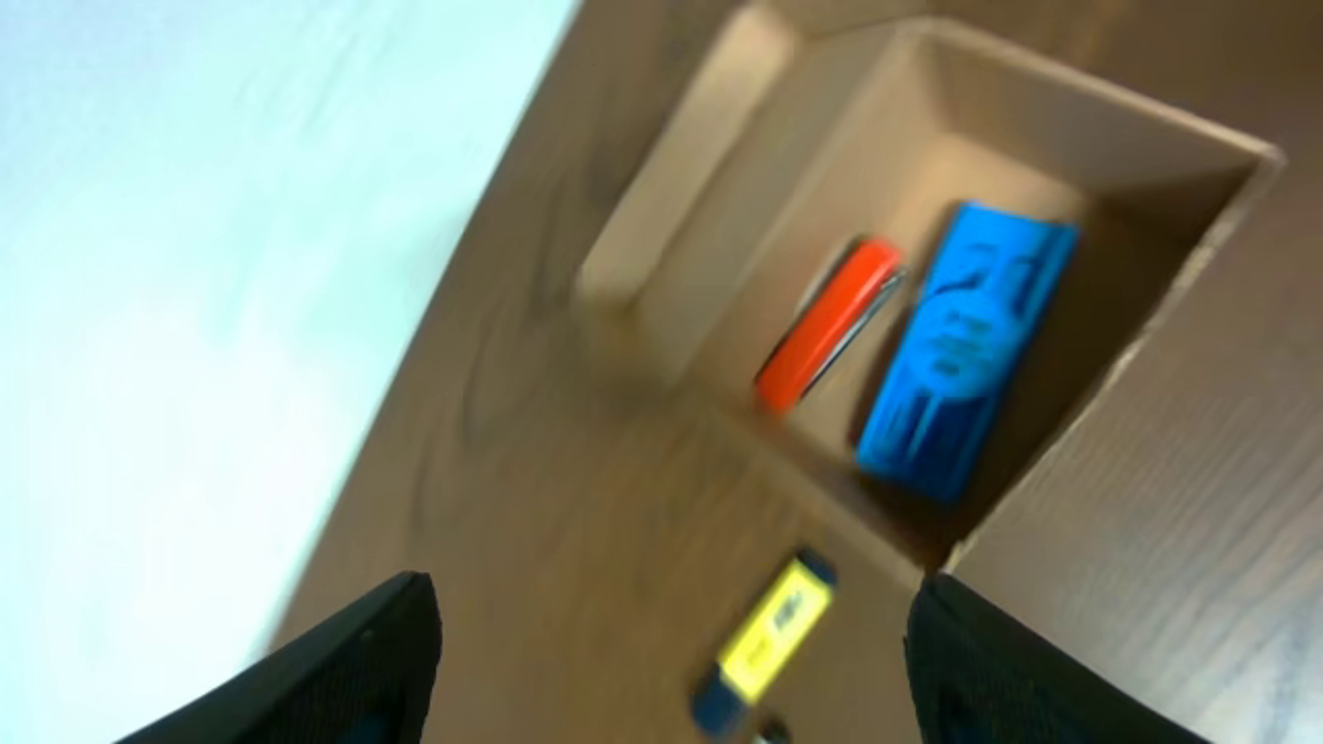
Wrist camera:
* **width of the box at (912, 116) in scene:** 271 mm
